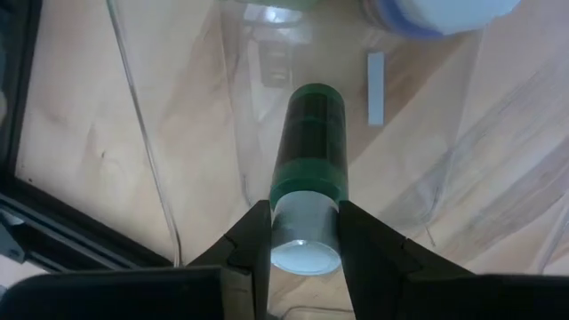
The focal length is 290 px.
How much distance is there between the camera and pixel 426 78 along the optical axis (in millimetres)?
171

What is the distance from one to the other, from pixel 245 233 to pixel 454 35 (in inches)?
6.32

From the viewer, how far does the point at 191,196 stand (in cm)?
23.8

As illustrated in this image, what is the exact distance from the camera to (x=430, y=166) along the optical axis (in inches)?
7.72

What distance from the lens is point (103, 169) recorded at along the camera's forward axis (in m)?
0.238

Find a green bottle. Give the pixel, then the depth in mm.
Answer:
[308, 141], 120 mm

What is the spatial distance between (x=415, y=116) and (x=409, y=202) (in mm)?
66

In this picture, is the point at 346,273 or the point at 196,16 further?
the point at 196,16

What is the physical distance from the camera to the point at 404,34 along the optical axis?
0.529ft

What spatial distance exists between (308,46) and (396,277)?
14.6 centimetres

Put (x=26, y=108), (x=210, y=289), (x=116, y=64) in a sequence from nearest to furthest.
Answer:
(x=210, y=289), (x=116, y=64), (x=26, y=108)

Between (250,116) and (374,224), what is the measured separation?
13.4 cm

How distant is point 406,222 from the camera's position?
220 mm

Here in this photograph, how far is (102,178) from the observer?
243 mm

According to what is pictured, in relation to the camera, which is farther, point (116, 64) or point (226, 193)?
point (226, 193)

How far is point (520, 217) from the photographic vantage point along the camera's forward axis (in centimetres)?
20.4

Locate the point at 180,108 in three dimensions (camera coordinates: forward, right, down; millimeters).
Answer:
(202, -74, -38)

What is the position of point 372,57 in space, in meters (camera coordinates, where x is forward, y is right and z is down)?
(0.169, 0.051, -0.062)
